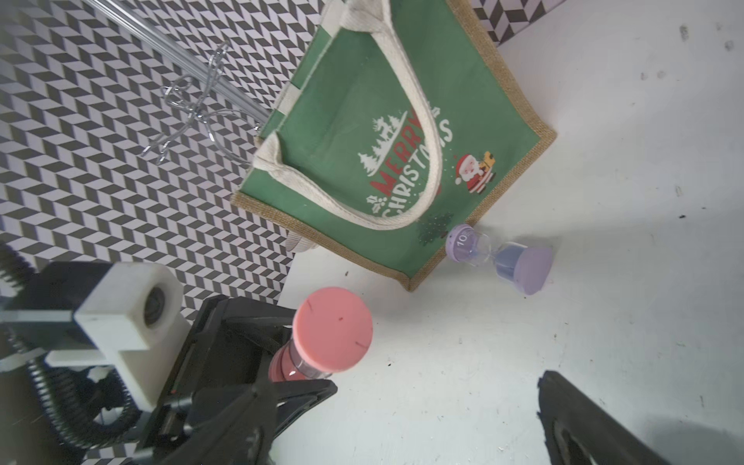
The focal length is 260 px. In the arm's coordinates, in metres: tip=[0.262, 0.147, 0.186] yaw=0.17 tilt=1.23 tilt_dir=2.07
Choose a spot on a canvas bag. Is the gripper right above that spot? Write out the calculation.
Canvas bag: at (404, 130)
Going straight down, the gripper lands at: (553, 423)
Gap right in the picture ≈ -0.012 m
Gap up in the picture ≈ 0.204 m
Picture right, in the arm's axes = (cos(yaw), sin(yaw)) = (cos(0.17), sin(0.17)) = (0.986, 0.169)
Picture up, in the arm's axes = (-sin(yaw), cos(yaw)) = (-0.169, 0.986)
Move = gap right · picture right + gap up · picture up = -0.012 · (0.986, 0.169) + 0.204 · (-0.169, 0.986) = (-0.046, 0.199) m
New position = tip + move = (0.262, 0.147) + (-0.046, 0.199) = (0.216, 0.346) m
Length of the move = √((-0.046)² + 0.199²) = 0.204 m
Lined up (within 0.02 m)? 0.204 ≥ 0.02, so no
